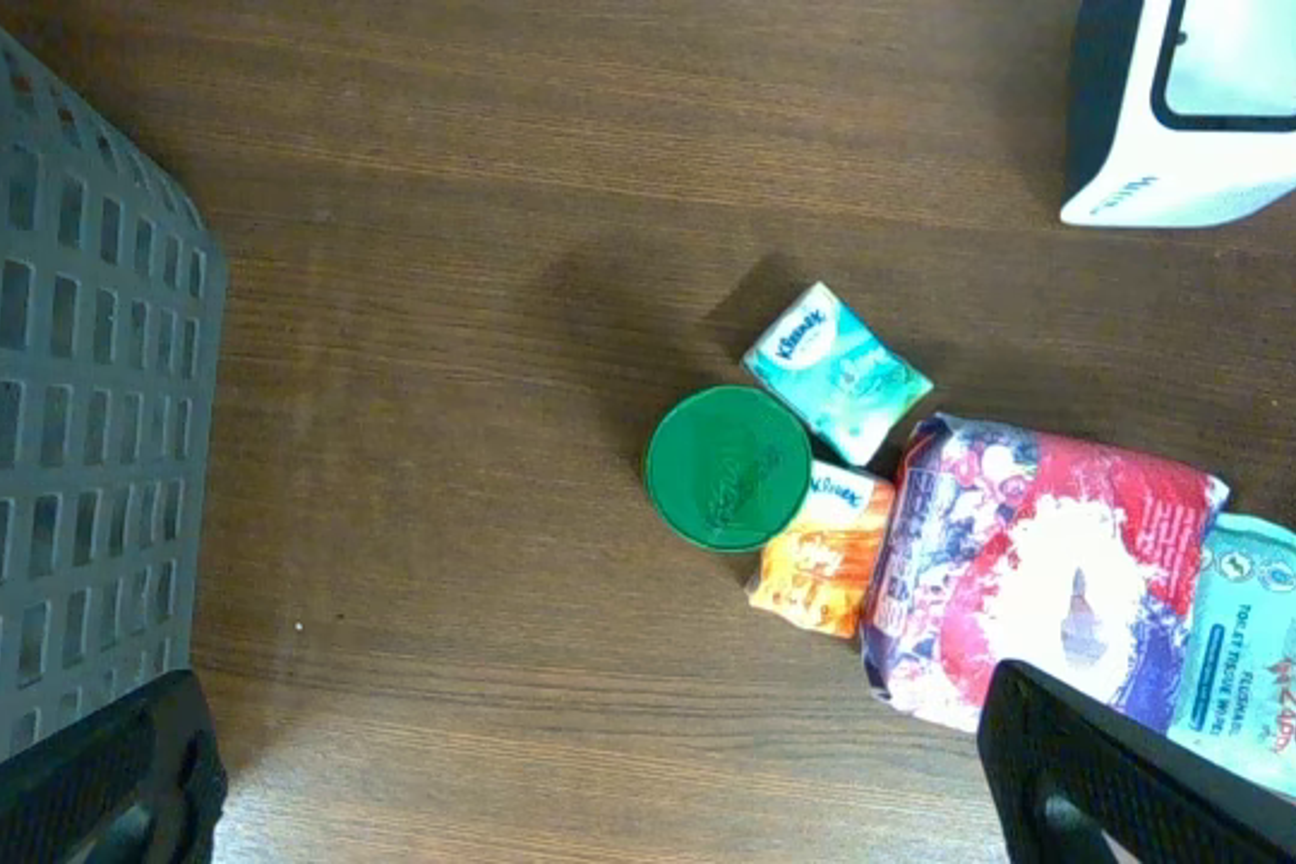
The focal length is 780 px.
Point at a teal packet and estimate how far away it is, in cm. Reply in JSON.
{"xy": [822, 361], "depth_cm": 36.0}
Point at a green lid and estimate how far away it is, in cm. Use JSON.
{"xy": [730, 457], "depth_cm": 31.0}
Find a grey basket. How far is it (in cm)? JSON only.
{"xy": [32, 265], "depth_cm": 25.0}
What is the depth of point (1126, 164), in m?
0.334
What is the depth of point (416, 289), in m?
0.398
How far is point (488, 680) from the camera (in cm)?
39.3
